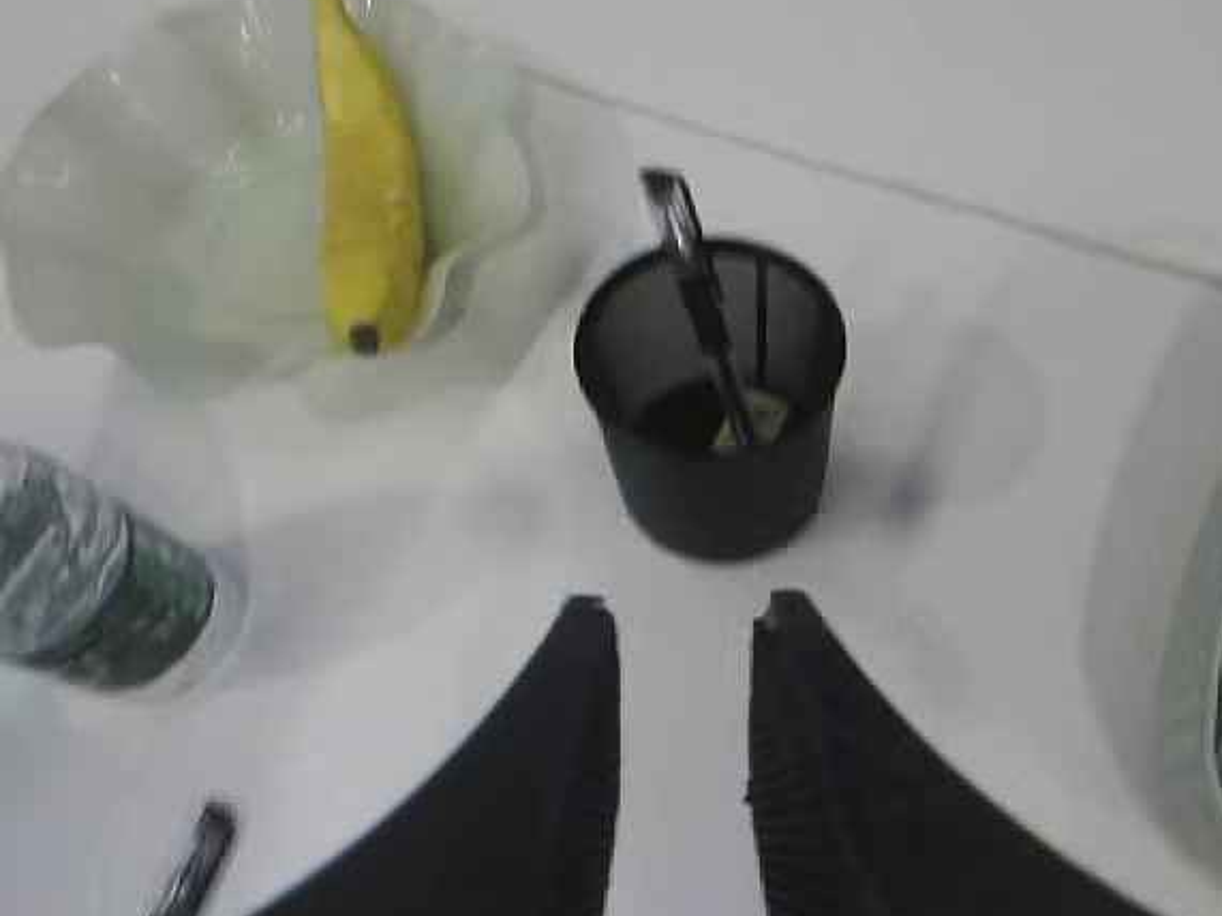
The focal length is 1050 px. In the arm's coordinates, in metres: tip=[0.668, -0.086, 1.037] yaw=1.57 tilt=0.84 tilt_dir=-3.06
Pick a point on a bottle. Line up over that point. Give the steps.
Bottle: at (108, 600)
Going straight down, the gripper lands at: (737, 784)
Offset right in the picture ≈ -0.191 m
Offset up in the picture ≈ 0.053 m
Picture right, in the arm's axes = (cos(yaw), sin(yaw)) = (cos(1.57), sin(1.57)) = (0.001, 1.000)
Picture up, in the arm's axes = (-sin(yaw), cos(yaw)) = (-1.000, 0.001)
Move = offset right × picture right + offset up × picture up = -0.191 × (0.001, 1.000) + 0.053 × (-1.000, 0.001) = (-0.053, -0.191) m
Target = tip + move = (0.668, -0.086) + (-0.053, -0.191) = (0.615, -0.277) m
Length of the move = √((-0.053)² + (-0.191)²) = 0.198 m
Already lined up (within 0.02 m)? 0.198 ≥ 0.02, so no
